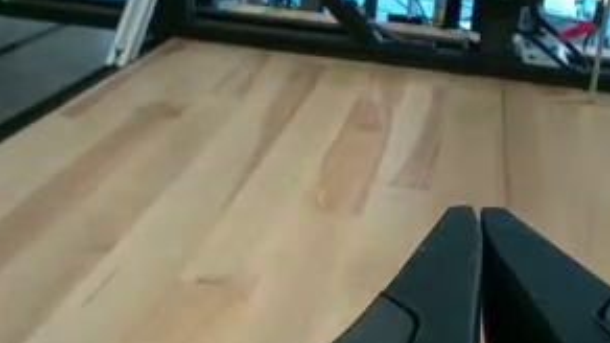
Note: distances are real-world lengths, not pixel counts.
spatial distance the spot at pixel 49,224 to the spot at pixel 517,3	49.9 centimetres
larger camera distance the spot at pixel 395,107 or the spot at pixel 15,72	the spot at pixel 15,72
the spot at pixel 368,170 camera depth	51.8 centimetres
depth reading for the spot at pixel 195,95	64.4 centimetres
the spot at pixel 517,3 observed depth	69.3 centimetres
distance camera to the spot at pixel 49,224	44.2 centimetres
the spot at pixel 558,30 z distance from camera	79.4 centimetres
